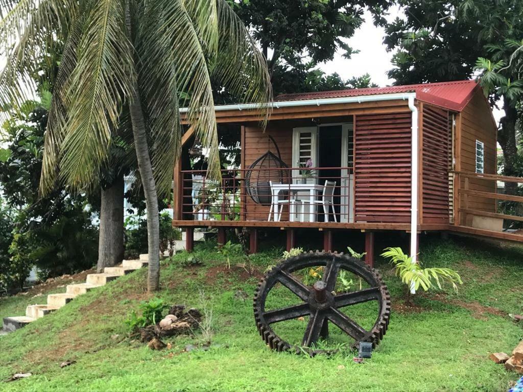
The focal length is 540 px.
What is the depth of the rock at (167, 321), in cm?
789.8
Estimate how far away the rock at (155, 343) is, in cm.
730.5
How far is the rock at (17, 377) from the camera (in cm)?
704.3
